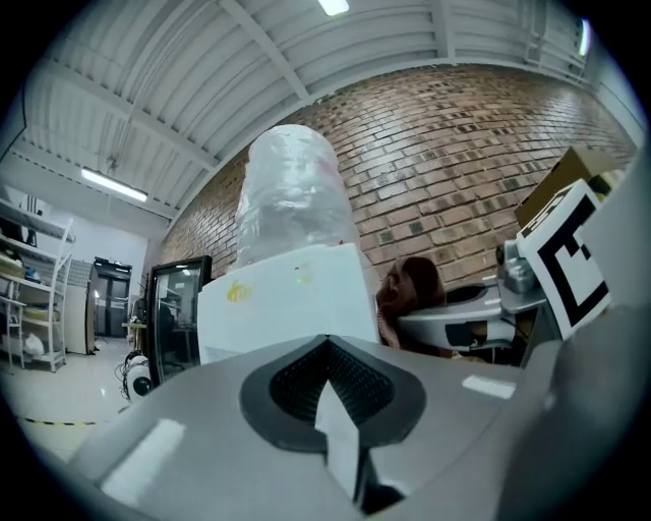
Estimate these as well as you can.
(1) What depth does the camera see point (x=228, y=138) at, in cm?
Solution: 149.5
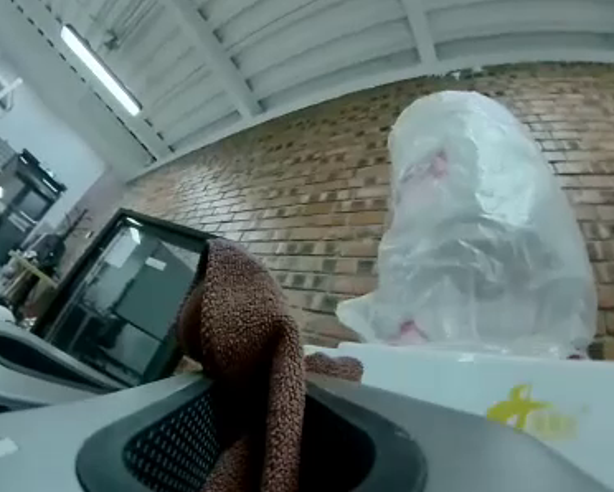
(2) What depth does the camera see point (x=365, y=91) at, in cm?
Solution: 143.1
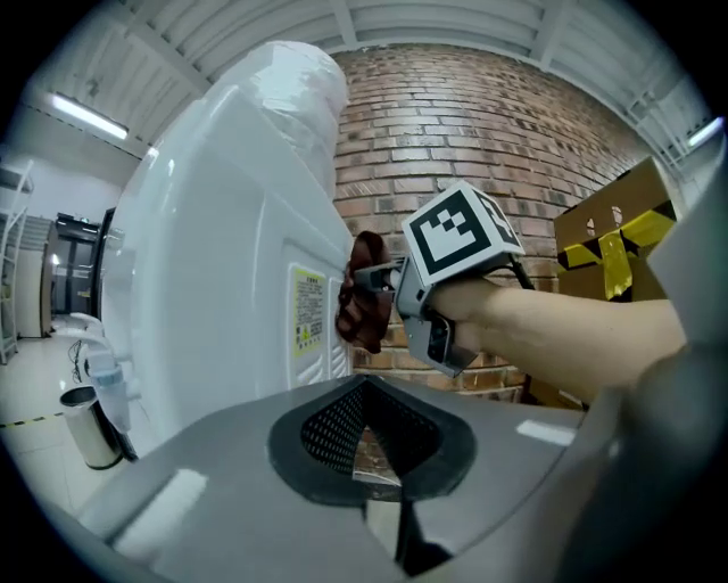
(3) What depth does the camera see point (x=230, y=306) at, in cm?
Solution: 6.8
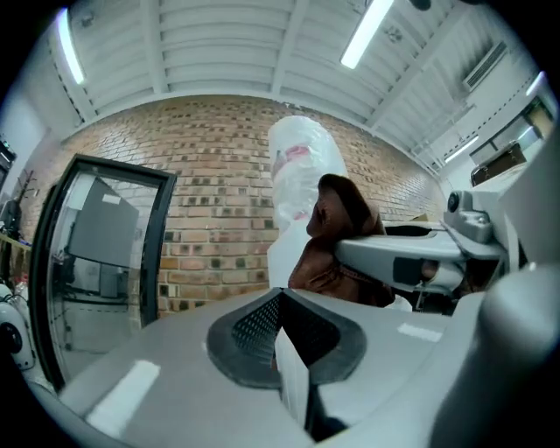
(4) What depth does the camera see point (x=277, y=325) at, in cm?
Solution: 9.5
